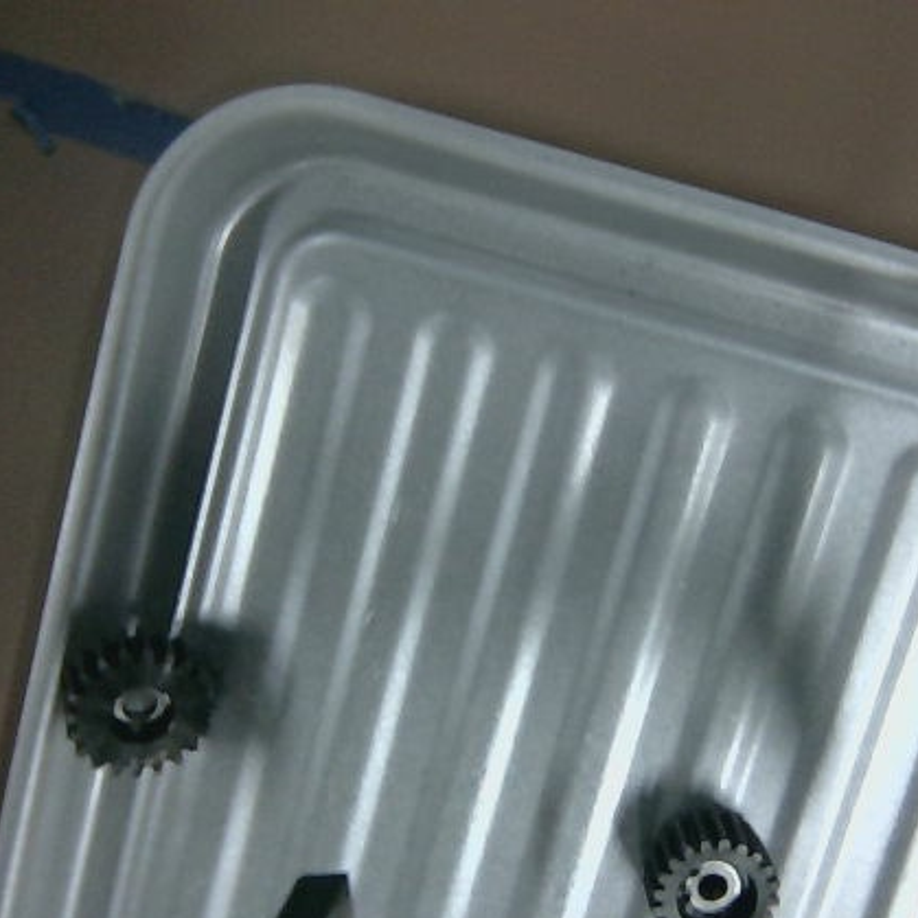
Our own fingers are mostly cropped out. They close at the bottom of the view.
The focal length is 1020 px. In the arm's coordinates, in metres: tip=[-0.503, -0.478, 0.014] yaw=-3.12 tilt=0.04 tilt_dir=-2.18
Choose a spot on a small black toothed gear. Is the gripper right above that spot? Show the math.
Small black toothed gear: pixel (708, 875)
Spot straight below the gripper: (649, 873)
Offset right in the image ≈ 0.010 m
Offset up in the image ≈ -0.002 m
Image right, in the arm's axes = (cos(yaw), sin(yaw)) = (cos(-3.12), sin(-3.12)) = (-1.000, -0.022)
Image up, in the arm's axes = (-sin(yaw), cos(yaw)) = (0.022, -1.000)
Move = offset right × image right + offset up × image up = 0.010 × (-1.000, -0.022) + (-0.002) × (0.022, -1.000) = (-0.010, 0.002) m
Target = tip + move = (-0.503, -0.478) + (-0.010, 0.002) = (-0.513, -0.476) m
Length of the move = √((-0.010)² + 0.002²) = 0.010 m
Lined up (within 0.02 m)? 0.010 < 0.02, so yes
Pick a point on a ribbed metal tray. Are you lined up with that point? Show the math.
Ribbed metal tray: pixel (629, 491)
Spot straight below the gripper: (649, 873)
Offset right in the image ≈ -0.001 m
Offset up in the image ≈ 0.062 m
Image right, in the arm's axes = (cos(yaw), sin(yaw)) = (cos(-3.12), sin(-3.12)) = (-1.000, -0.022)
Image up, in the arm's axes = (-sin(yaw), cos(yaw)) = (0.022, -1.000)
Move = offset right × image right + offset up × image up = -0.001 × (-1.000, -0.022) + 0.062 × (0.022, -1.000) = (0.002, -0.062) m
Target = tip + move = (-0.503, -0.478) + (0.002, -0.062) = (-0.501, -0.540) m
Length of the move = √(0.002² + (-0.062)²) = 0.062 m
Lined up (within 0.02 m)? 0.062 ≥ 0.02, so no
